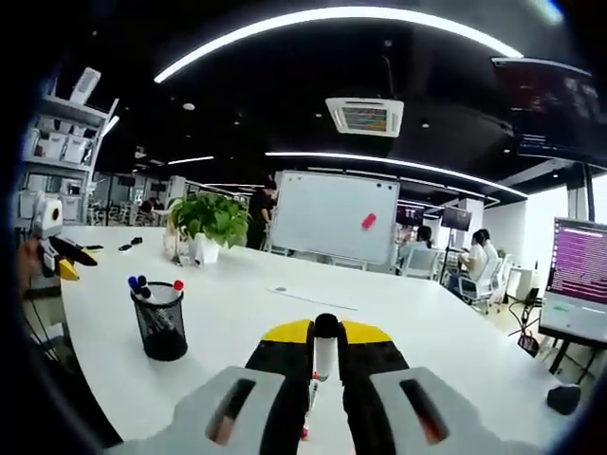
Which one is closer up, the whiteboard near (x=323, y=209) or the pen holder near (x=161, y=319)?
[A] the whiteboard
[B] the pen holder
B
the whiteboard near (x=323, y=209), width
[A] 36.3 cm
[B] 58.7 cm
B
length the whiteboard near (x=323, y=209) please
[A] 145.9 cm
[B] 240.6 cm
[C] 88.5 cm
C
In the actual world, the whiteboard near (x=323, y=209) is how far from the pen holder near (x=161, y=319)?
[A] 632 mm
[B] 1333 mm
B
